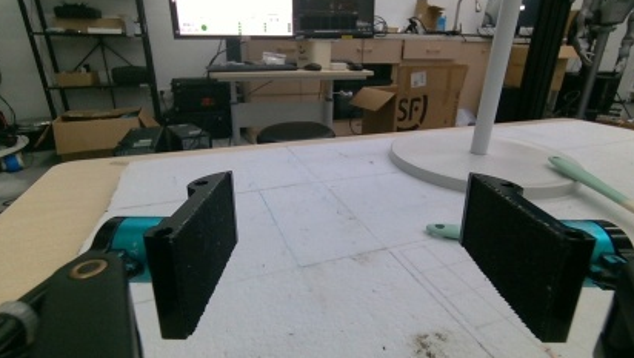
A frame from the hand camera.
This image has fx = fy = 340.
The camera sees the point at x=177, y=132 at a depth of 1.71 m.
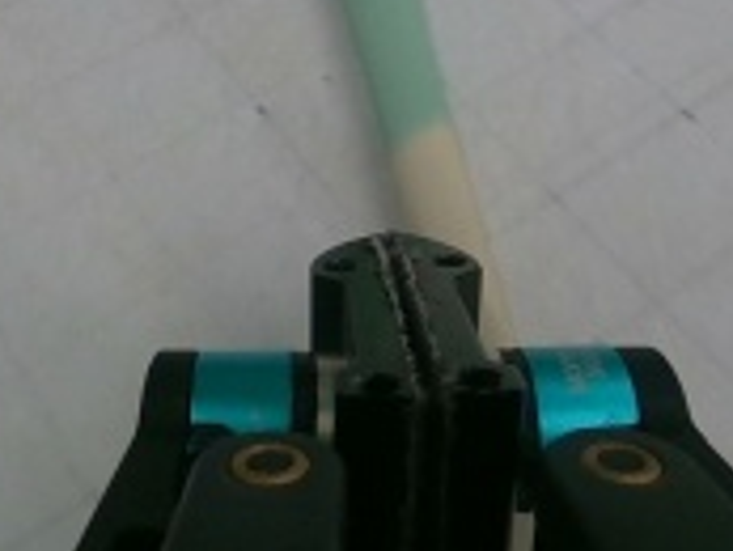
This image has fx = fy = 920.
The camera sees the point at x=718, y=209 at a depth of 0.12 m.
